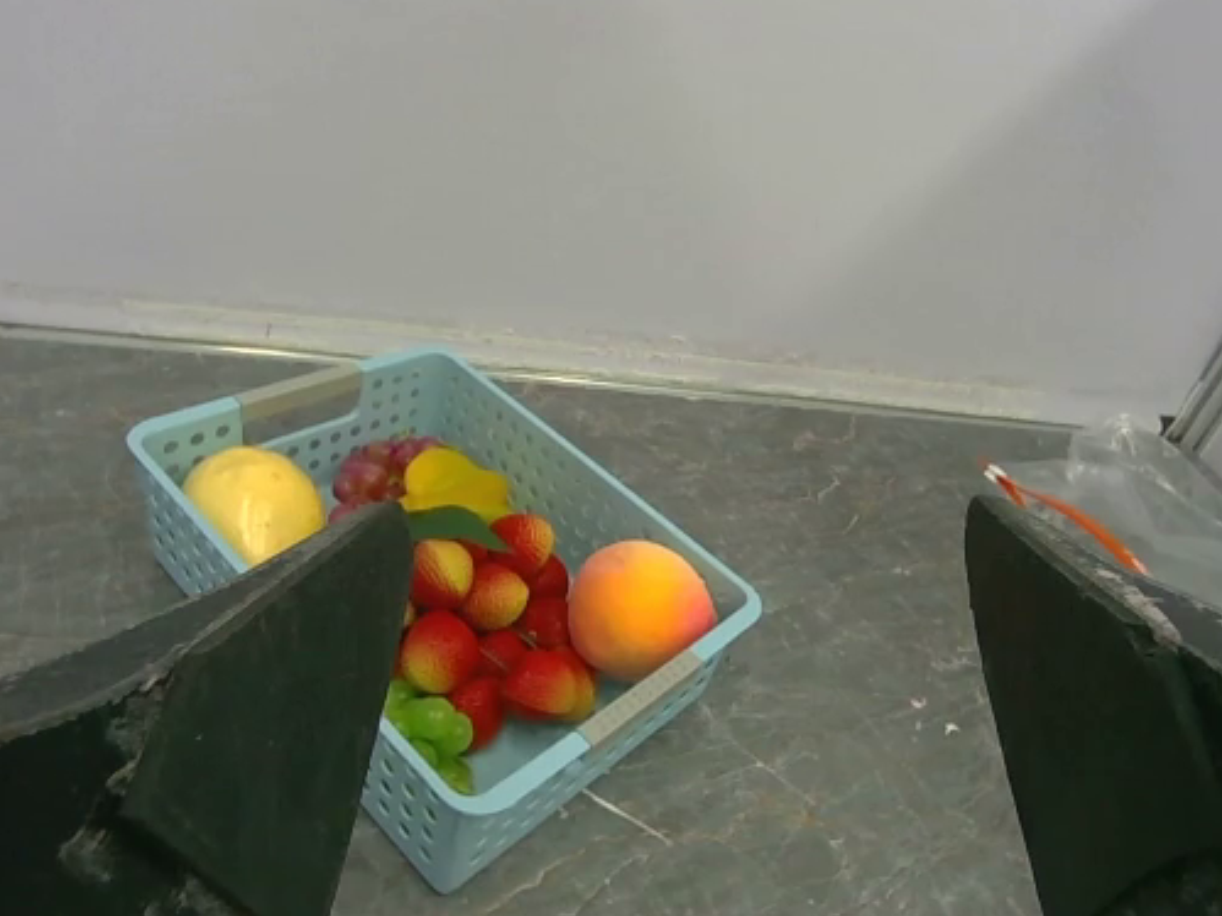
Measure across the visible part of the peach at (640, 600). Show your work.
Real size: about 7.4 cm
Edges: (574, 647), (690, 566)
Apparent size = sqrt((690 - 574)^2 + (647 - 566)^2) = 141 px
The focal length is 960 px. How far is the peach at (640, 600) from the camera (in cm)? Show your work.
Distance = focal length * real size / apparent size = 960 * 7.4 / 141 = 50.4 cm
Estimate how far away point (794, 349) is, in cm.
90.6
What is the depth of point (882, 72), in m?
0.764
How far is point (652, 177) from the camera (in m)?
0.768
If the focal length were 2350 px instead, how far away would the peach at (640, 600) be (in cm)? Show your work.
Distance = focal length * real size / apparent size = 2350 * 7.4 / 141 = 123.3 cm
